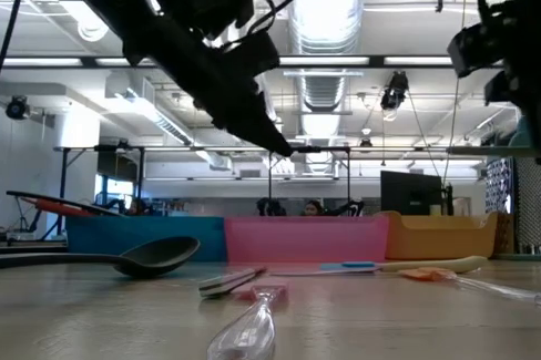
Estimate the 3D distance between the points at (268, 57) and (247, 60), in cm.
2.4
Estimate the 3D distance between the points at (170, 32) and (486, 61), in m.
0.323
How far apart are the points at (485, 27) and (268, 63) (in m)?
0.241
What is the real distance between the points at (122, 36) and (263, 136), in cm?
18.7
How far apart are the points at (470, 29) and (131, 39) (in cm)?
34.0
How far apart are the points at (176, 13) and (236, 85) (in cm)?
15.4
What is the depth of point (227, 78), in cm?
33.8
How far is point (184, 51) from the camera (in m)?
0.392
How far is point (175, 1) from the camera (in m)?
0.417
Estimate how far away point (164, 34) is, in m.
0.388
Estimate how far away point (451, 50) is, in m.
0.332
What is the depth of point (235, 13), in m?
0.427
